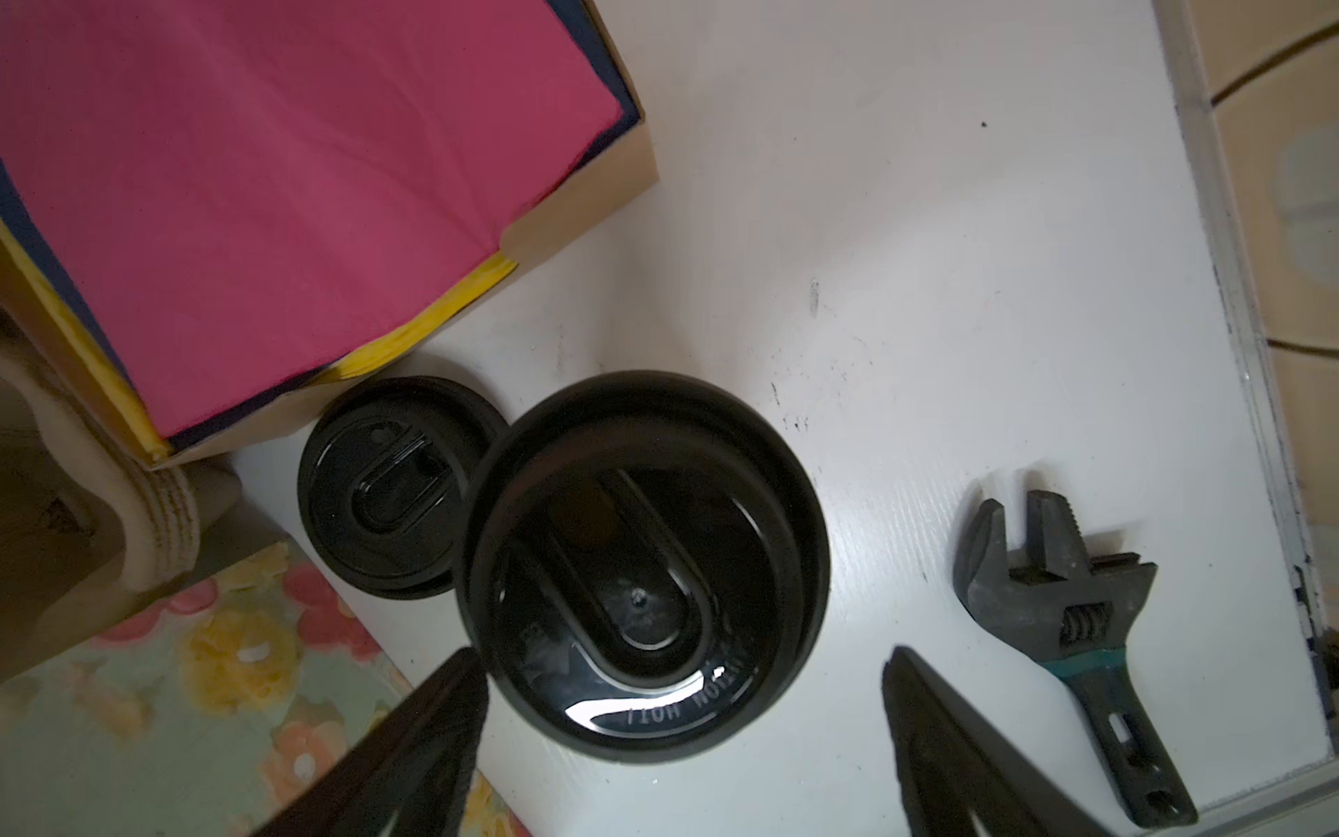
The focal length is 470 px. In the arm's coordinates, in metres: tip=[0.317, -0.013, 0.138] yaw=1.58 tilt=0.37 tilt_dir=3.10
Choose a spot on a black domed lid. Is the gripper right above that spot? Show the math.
Black domed lid: at (397, 446)
Going straight down, the gripper lands at: (682, 662)
Error right in the image ≈ -0.114 m
Error up in the image ≈ 0.028 m
Image right, in the arm's axes = (cos(yaw), sin(yaw)) = (cos(1.58), sin(1.58)) = (-0.009, 1.000)
Image up, in the arm's axes = (-sin(yaw), cos(yaw)) = (-1.000, -0.009)
Move = error right × image right + error up × image up = -0.114 × (-0.009, 1.000) + 0.028 × (-1.000, -0.009) = (-0.027, -0.114) m
Goal = tip + move = (0.317, -0.013) + (-0.027, -0.114) = (0.290, -0.127) m
Length of the move = √((-0.027)² + (-0.114)²) = 0.117 m
Lined up (within 0.02 m)? 0.117 ≥ 0.02, so no
